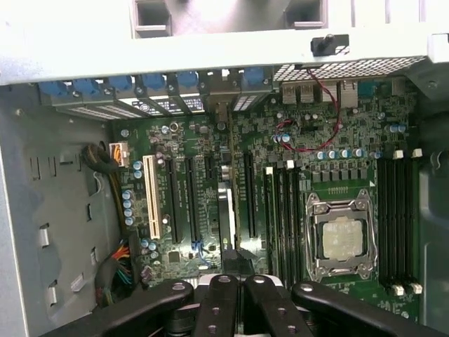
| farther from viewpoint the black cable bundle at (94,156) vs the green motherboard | The green motherboard. |
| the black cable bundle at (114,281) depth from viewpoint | 245 mm. |
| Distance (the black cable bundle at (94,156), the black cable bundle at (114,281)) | 113 mm. |
